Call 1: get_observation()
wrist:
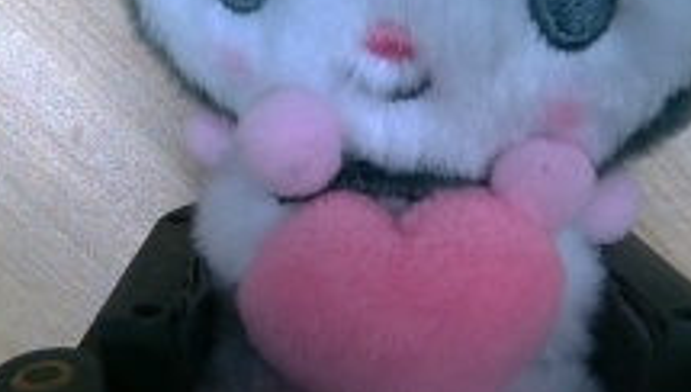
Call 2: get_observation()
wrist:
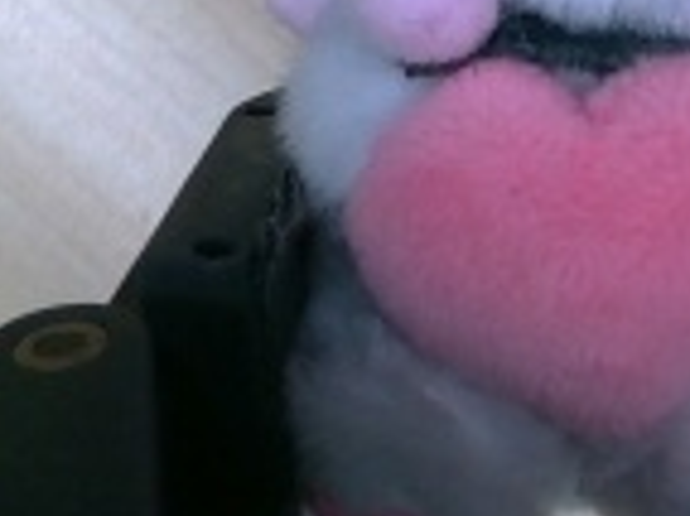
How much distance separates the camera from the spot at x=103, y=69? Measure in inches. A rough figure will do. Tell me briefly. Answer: It's roughly 8 in from the lens.
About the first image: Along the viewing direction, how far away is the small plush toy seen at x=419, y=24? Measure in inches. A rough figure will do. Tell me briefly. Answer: Looks like 2 in.
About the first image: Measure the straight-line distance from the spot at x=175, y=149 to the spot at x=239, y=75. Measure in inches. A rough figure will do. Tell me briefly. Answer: Straight line: 2 in.
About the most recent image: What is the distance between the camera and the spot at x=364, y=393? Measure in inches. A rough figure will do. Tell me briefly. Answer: The camera is 3 in from the spot at x=364, y=393.
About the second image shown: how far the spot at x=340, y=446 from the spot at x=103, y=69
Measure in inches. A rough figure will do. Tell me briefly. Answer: About 6 in apart.
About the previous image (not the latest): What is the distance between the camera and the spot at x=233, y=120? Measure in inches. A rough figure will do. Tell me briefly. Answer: 3 in.
